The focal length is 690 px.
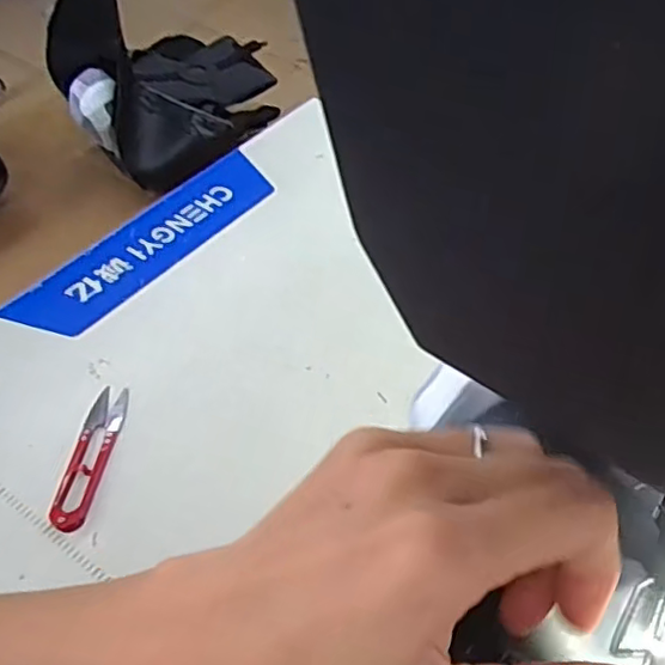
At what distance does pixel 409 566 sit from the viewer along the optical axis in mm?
154

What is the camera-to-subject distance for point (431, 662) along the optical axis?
0.555 feet

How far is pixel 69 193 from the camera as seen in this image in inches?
39.91

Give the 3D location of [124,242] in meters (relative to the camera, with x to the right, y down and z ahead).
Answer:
(-0.171, -0.069, 0.672)

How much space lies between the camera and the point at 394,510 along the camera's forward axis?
16.5cm

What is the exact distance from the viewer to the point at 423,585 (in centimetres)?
15.4

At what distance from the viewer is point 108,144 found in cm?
90.1

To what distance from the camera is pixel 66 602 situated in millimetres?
237

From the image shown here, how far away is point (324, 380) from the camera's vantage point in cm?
54.8

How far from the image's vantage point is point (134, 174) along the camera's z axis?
936mm
